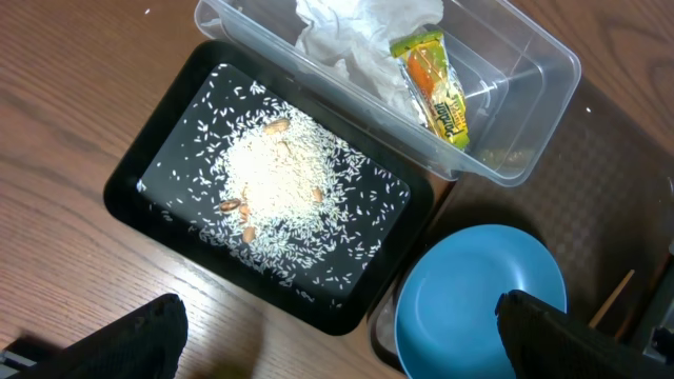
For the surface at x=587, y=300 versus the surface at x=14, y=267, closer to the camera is the surface at x=14, y=267.
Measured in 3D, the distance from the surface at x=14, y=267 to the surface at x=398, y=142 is forty centimetres.
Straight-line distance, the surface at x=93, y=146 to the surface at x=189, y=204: ten centimetres.
